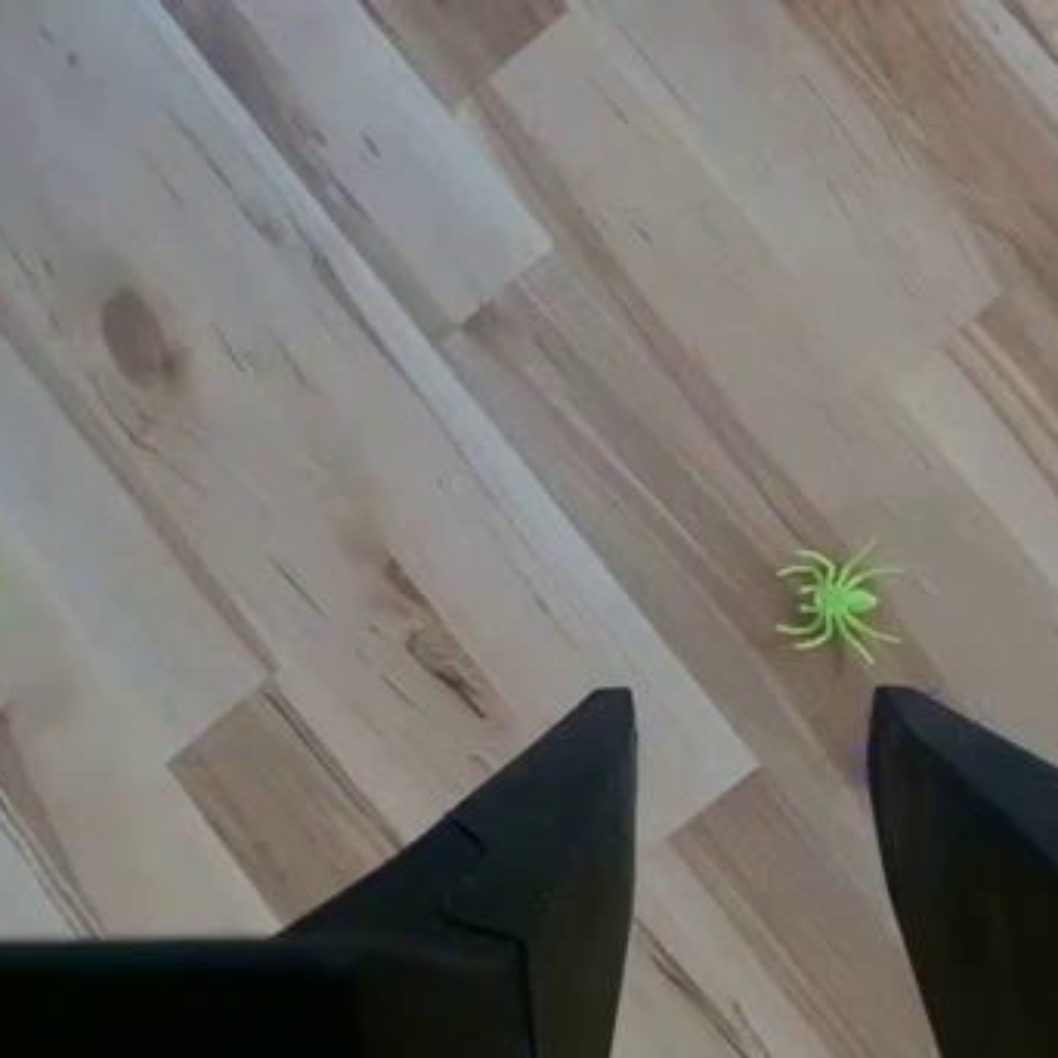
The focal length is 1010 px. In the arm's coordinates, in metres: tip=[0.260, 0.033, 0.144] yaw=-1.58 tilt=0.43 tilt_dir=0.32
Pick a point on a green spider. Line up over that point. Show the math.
Green spider: at (839, 601)
Going straight down, the gripper lands at: (796, 657)
Error right in the picture: about 0.011 m
Error up in the picture: about 0.015 m
Picture right, in the arm's axes = (cos(yaw), sin(yaw)) = (cos(-1.58), sin(-1.58)) = (-0.009, -1.000)
Picture up, in the arm's axes = (-sin(yaw), cos(yaw)) = (1.000, -0.009)
Move = error right * picture right + error up * picture up = 0.011 * (-0.009, -1.000) + 0.015 * (1.000, -0.009) = (0.015, -0.011) m
Target = tip + move = (0.260, 0.033) + (0.015, -0.011) = (0.275, 0.022) m
Distance to move = sqrt(0.015^2 + (-0.011)^2) = 0.019 m
Lined up before the move (within 0.02 m)? 0.019 < 0.02, so yes
